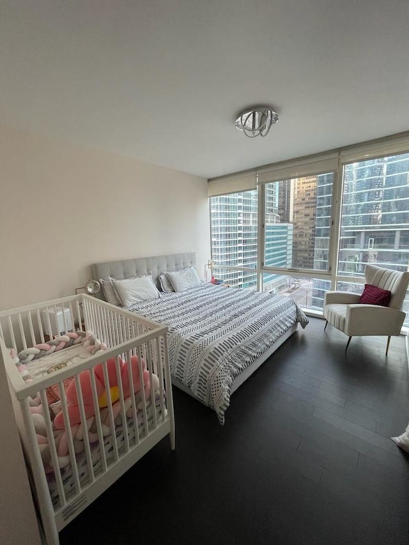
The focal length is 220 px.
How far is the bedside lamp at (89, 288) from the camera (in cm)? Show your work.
Opposite edges: (75, 288), (100, 290)
Physical size ≈ 32.2 cm
Size in pixels = √((100 − 75)² + (290 − 288)²) = 25 px
Distance from the camera = focal length × physical size / size in pixels = 220 × 32.2 / 25 = 283.4 cm
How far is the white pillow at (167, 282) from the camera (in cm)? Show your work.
Opposite edges: (162, 273), (170, 292)
Physical size ≈ 34.2 cm
Size in pixels = √((170 − 162)² + (292 − 273)²) = 21 px
Distance from the camera = focal length × physical size / size in pixels = 220 × 34.2 / 21 = 358.3 cm
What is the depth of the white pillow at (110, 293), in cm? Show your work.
Opposite edges: (104, 279), (115, 305)
Physical size ≈ 38.0 cm
Size in pixels = √((115 − 104)² + (305 − 279)²) = 28 px
Distance from the camera = focal length × physical size / size in pixels = 220 × 38.0 / 28 = 298.6 cm
